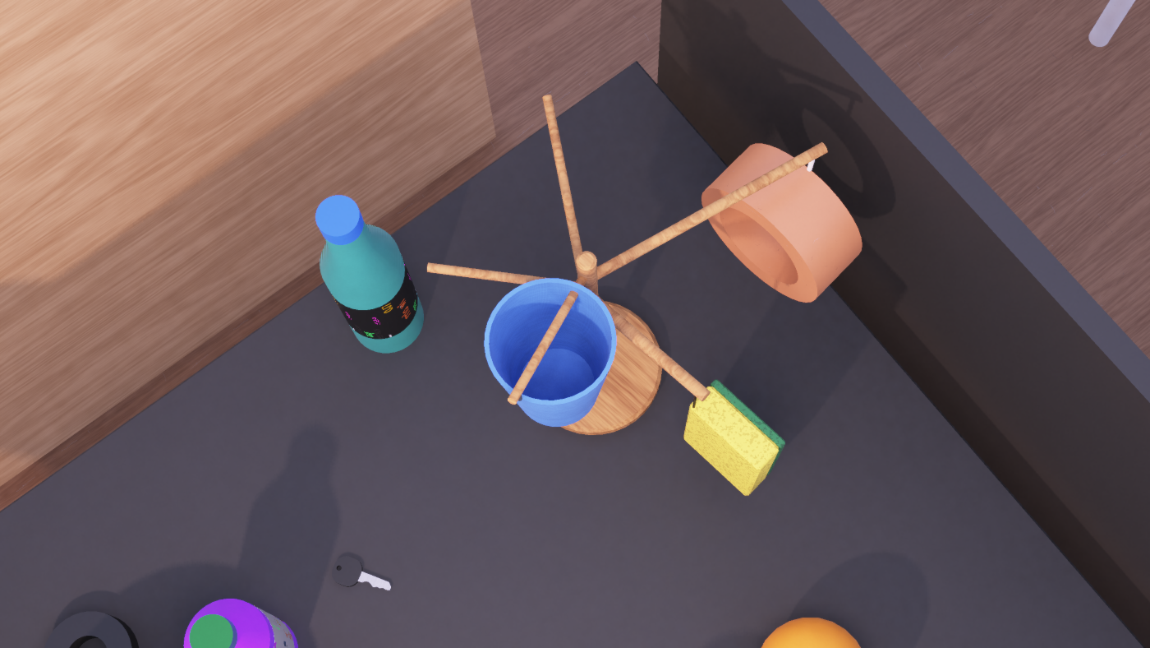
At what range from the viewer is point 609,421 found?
3.933ft

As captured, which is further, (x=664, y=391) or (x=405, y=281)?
(x=664, y=391)

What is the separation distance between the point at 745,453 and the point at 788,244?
149 mm

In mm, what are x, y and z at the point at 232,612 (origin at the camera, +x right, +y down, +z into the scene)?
(-242, 203, 1061)

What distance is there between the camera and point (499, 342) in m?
0.998

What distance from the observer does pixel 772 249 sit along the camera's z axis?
44.53 inches

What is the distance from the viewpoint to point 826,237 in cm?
104.9

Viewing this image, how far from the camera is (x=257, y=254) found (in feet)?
6.216

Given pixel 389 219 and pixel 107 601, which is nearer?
pixel 107 601

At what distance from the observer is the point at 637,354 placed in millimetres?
1215

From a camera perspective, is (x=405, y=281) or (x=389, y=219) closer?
(x=405, y=281)

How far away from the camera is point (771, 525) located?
1185 mm

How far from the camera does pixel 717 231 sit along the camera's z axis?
113.6 centimetres

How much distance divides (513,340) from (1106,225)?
4.104ft

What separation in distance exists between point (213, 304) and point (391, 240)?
882mm

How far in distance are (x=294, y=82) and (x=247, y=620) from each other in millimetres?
730

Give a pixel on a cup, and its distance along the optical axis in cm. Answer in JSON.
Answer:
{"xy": [564, 356], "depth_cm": 107.4}

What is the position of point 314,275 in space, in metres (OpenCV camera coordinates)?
(-0.351, -0.066, 2.028)

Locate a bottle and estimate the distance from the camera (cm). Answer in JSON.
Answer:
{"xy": [367, 278], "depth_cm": 108.7}
